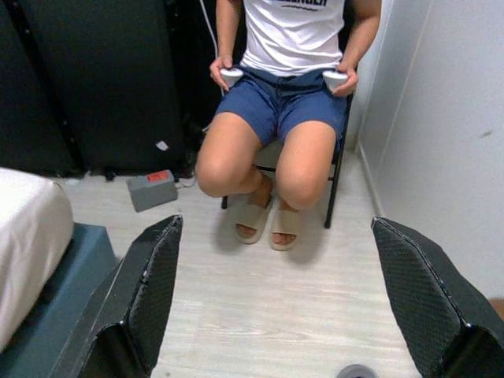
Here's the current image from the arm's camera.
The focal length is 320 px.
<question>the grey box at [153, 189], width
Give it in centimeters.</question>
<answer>17.0 cm</answer>
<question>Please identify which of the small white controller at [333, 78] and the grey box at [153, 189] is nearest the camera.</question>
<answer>the small white controller</answer>
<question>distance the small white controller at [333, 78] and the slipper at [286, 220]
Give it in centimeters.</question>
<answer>50.6 cm</answer>
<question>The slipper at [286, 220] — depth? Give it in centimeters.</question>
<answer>113.0 cm</answer>
